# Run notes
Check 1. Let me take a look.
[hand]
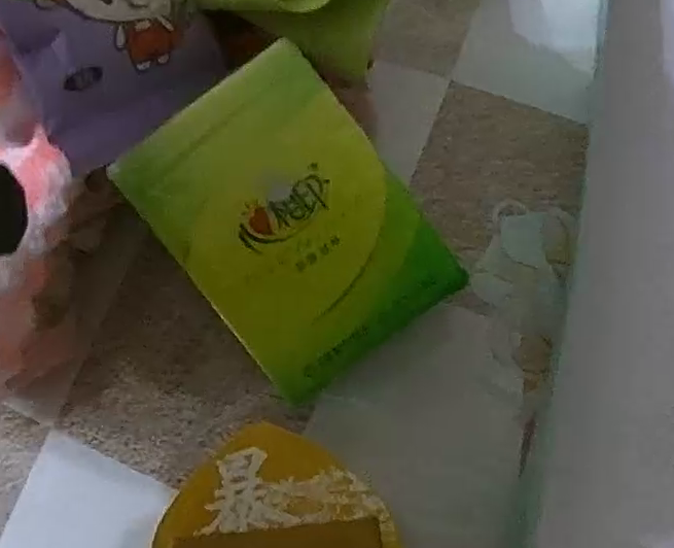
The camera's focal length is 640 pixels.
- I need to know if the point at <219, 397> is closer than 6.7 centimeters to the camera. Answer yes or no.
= no
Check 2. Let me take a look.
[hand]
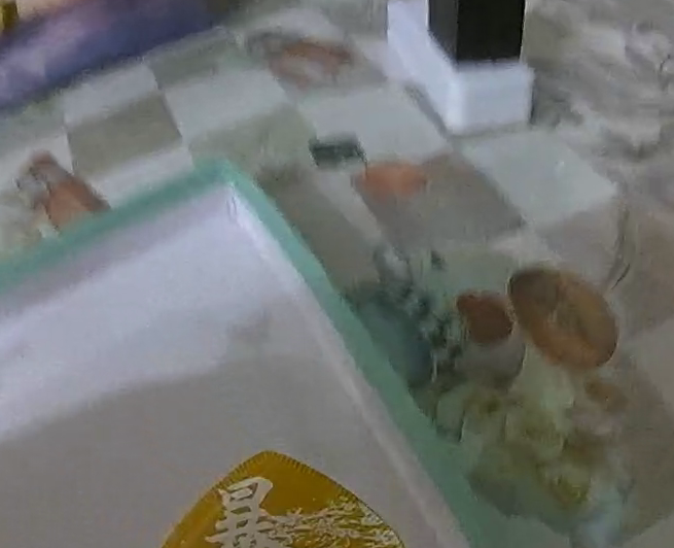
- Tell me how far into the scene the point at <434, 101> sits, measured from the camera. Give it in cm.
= 34.2
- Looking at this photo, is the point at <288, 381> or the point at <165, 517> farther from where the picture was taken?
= point at <288, 381>
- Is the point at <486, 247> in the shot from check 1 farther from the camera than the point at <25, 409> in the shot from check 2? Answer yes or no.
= no
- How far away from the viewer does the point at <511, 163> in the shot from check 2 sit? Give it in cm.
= 30.8
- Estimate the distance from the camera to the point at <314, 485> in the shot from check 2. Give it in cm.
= 11.8
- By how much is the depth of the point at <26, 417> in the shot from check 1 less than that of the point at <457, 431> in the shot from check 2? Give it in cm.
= 6.2
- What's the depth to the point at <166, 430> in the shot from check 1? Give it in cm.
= 14.7
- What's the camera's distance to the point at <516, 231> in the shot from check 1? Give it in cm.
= 16.0
